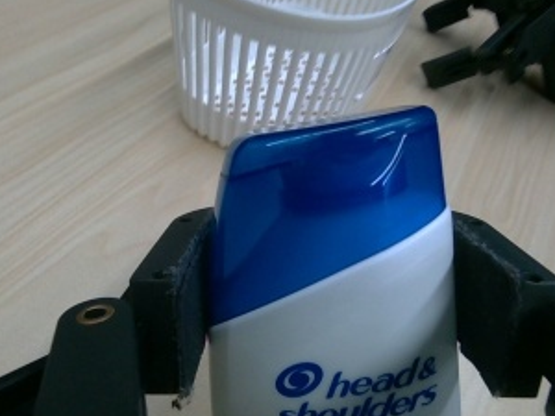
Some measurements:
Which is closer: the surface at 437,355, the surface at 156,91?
The surface at 437,355, I think.
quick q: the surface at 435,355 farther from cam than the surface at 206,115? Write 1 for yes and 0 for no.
0
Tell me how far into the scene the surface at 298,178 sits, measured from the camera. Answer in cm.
Roughly 7.5 cm from the viewpoint.
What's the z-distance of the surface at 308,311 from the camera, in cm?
Its depth is about 7.7 cm.
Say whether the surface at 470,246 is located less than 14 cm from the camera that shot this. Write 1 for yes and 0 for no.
1
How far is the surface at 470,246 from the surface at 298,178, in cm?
4.1 cm
